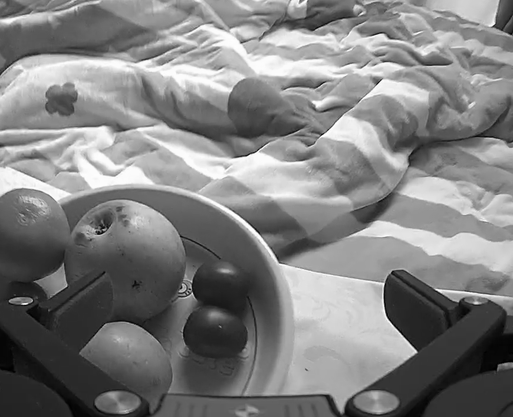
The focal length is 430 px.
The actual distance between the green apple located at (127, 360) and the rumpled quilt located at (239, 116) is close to 50 centimeters.
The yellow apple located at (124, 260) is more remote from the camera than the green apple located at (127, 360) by 3 centimeters.
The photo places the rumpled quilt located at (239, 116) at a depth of 65 centimeters.
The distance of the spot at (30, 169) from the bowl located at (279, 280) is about 53 centimeters.
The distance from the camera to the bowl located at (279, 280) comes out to 24 centimeters.
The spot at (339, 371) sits 24 centimeters from the camera.
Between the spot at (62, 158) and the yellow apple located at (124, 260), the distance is 49 centimeters.
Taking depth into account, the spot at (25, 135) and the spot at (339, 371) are 64 centimeters apart.
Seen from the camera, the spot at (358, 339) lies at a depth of 25 centimeters.
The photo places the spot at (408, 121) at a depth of 62 centimeters.
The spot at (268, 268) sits 25 centimeters from the camera.
